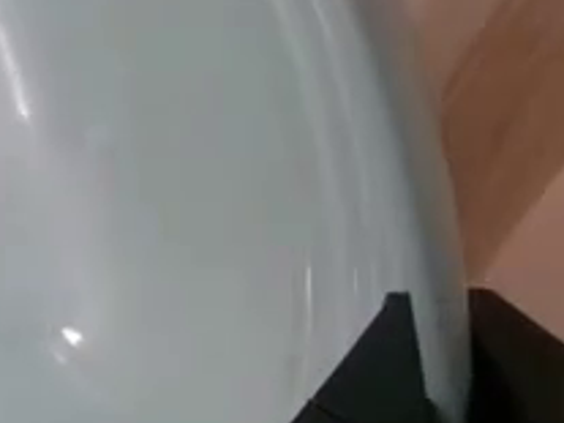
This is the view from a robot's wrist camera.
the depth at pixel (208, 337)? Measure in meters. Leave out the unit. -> 0.162
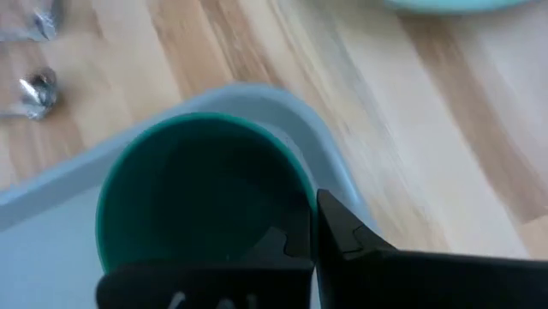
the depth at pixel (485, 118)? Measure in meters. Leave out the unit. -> 0.182
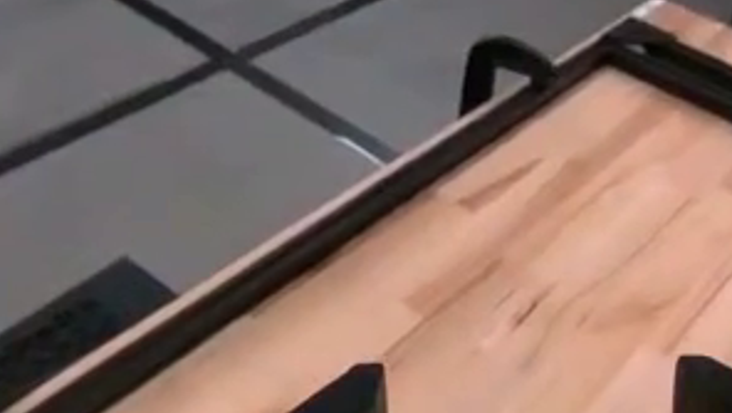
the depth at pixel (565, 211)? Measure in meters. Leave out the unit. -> 0.683
